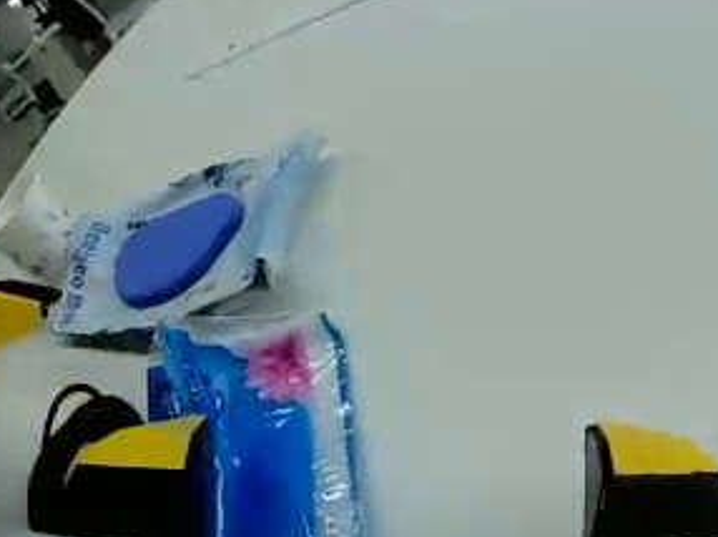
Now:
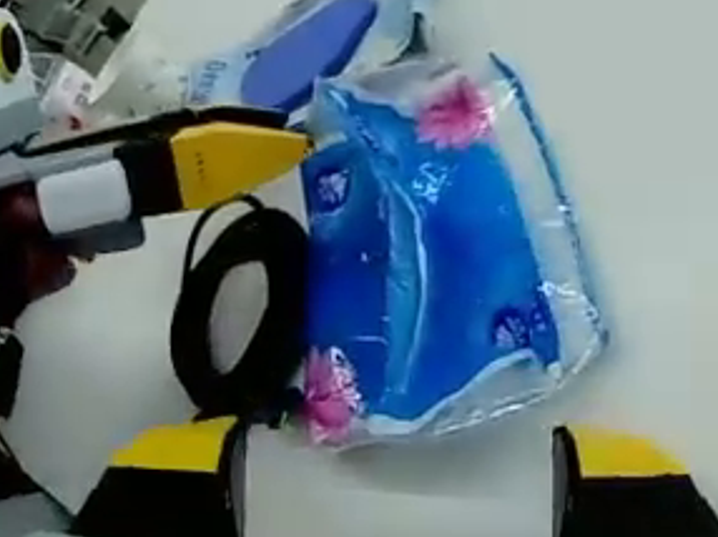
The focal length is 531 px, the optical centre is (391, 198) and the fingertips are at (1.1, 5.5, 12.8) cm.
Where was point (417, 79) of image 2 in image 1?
[251, 327]
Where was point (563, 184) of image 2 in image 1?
[359, 451]
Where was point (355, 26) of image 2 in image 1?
[219, 232]
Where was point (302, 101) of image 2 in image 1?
[159, 301]
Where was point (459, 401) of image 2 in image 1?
out of view
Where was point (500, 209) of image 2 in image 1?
[307, 466]
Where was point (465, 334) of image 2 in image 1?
out of view
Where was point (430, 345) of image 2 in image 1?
out of view
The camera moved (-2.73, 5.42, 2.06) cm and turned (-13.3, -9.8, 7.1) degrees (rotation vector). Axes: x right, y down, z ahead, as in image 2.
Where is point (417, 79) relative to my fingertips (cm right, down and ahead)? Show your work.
Same point in image 1: (251, 327)
Lens distortion: small
With the camera's turn undone = (251, 327) rotated by (13.3, 9.8, -7.1) degrees = (356, 209)
Shift in y = 209 − 79 = 130 px
Pixels from centre = 209 − 198 = 11 px
Depth = (focal length × move down − pixels from centre × move ahead) ÷ shift = (531 × 5.42 − 11 × 2.06) ÷ 130 = (2878.02 − 22.66) ÷ 130 = 2855.36 ÷ 130 = 22.0 cm
Right of the camera ≈ 1.1 cm
Down from the camera ≈ -5.1 cm
Offset = (right, down, depth) − fingertips = (1.1, -5.1, 22.0) − (1.1, 5.5, 12.8) = (0.0, -10.6, 9.2) cm
If I closed now, would that point be between the fingertips? no
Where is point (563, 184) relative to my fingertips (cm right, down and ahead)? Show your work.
Same point in image 1: (359, 451)
Lens distortion: too large to triangulate
Depth ≈ 16.7 cm
Right of the camera ≈ 5.6 cm
Down from the camera ≈ -0.5 cm
Offset = (right, down, depth) − fingertips = (5.6, -0.5, 16.7) − (1.1, 5.5, 12.8) = (4.5, -6.0, 3.9) cm
If I closed now, would that point be between the fingertips? no
